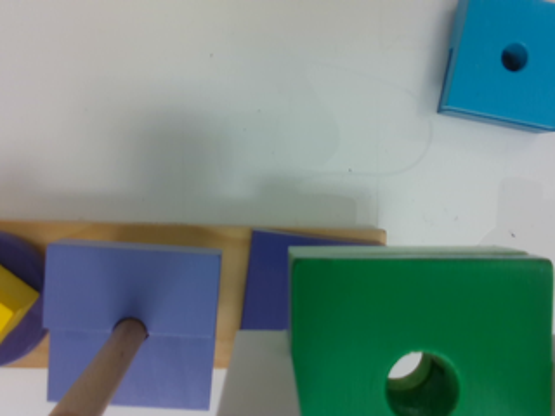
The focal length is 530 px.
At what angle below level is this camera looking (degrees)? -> 85
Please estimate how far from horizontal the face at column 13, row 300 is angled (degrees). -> 83
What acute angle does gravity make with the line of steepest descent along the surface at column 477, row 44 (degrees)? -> 87
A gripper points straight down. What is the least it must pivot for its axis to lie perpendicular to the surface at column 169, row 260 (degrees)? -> 5
